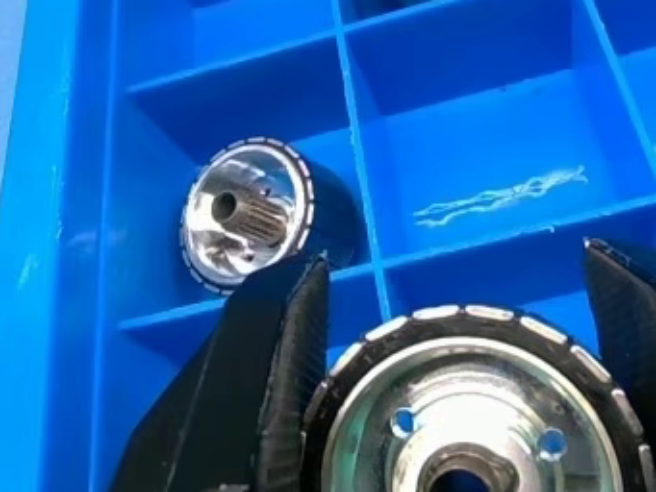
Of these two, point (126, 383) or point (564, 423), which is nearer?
point (564, 423)

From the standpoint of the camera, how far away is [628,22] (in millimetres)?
165

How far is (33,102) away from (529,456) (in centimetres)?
11.6

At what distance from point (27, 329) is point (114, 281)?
0.022m

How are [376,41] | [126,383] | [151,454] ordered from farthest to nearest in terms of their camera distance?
[376,41] > [126,383] > [151,454]

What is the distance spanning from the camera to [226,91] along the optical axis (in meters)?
0.174

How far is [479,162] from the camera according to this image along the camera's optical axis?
0.580ft

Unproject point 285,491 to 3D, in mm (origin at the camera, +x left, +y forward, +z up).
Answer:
(4, 78, -24)

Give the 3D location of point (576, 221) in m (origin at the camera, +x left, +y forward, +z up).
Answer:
(-0.042, 0.127, 0.004)

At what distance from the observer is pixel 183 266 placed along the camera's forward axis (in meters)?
0.177

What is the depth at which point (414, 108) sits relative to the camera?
7.31 inches

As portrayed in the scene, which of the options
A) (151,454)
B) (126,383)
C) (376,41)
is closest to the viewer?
(151,454)

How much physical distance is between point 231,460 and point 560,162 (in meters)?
0.125

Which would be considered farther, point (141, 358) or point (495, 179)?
point (495, 179)

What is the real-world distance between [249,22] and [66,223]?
0.101 meters

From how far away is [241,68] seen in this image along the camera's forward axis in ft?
0.549

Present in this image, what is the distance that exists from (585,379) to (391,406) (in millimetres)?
22

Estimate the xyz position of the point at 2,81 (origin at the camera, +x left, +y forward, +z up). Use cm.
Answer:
(10.3, 24.5, 5.3)

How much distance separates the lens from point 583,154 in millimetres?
170

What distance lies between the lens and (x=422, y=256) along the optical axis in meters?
0.133

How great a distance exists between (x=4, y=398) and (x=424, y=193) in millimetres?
97

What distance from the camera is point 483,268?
5.47 inches

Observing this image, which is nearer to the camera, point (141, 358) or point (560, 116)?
point (141, 358)
